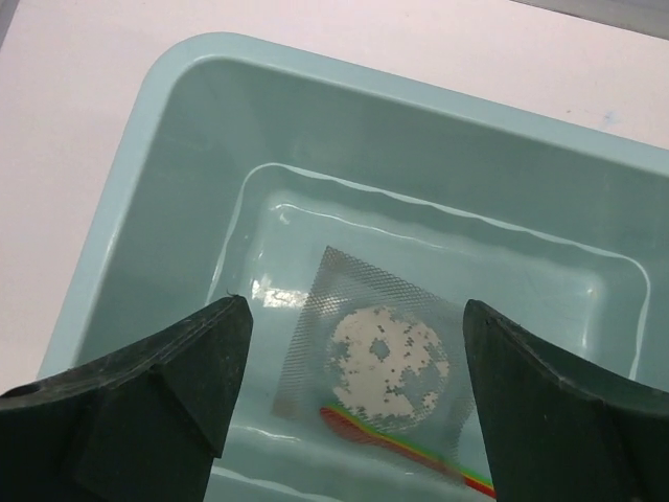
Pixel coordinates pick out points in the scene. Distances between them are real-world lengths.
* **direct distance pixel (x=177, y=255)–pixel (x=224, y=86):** 8.2 cm
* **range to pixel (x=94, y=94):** 33.7 cm
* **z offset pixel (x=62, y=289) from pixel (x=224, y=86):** 12.1 cm
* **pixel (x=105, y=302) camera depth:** 17.5 cm
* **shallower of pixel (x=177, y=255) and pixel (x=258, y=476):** pixel (x=177, y=255)
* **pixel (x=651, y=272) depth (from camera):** 25.4 cm
